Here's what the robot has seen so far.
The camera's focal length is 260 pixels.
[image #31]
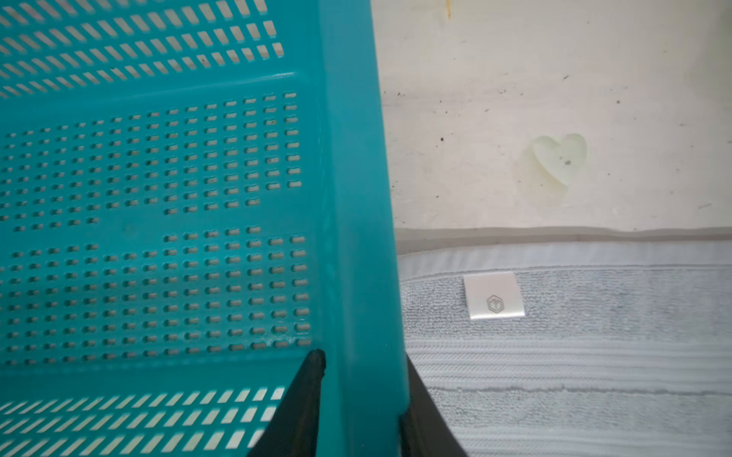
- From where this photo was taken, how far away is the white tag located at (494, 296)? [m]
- I'd estimate 0.162 metres.
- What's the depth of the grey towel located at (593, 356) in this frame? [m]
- Roughly 0.154 metres.
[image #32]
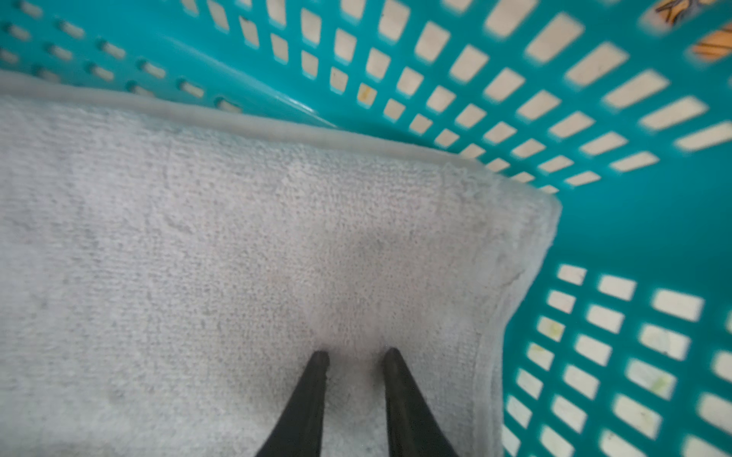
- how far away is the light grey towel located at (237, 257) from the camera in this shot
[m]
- Its depth is about 0.090 metres.
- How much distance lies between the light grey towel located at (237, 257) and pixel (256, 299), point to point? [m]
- Estimated: 0.015 metres.
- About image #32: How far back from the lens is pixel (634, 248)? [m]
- Looks like 0.083 metres.
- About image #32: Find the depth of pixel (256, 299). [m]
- It's roughly 0.091 metres from the lens.
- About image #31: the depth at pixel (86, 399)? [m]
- 0.138 metres, roughly.
